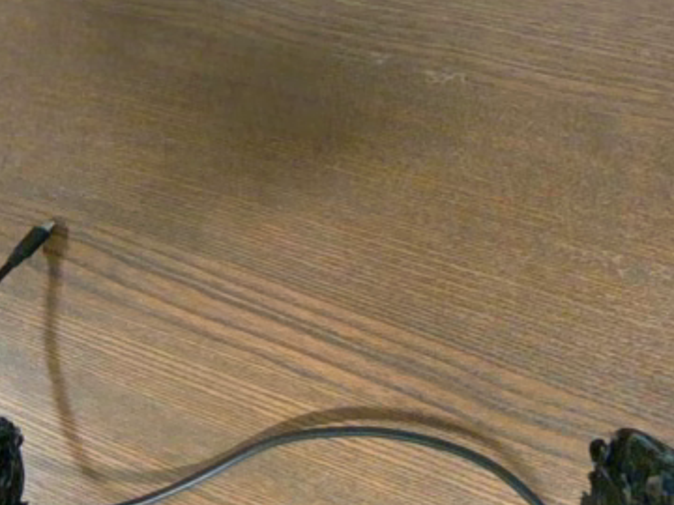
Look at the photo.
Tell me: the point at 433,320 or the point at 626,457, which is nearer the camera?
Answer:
point at 626,457
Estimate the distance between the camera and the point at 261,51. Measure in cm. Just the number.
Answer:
34.2
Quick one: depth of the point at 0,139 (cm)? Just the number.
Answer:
34.7
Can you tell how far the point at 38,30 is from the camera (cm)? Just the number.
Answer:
36.6
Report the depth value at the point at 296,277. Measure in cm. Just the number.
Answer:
30.6
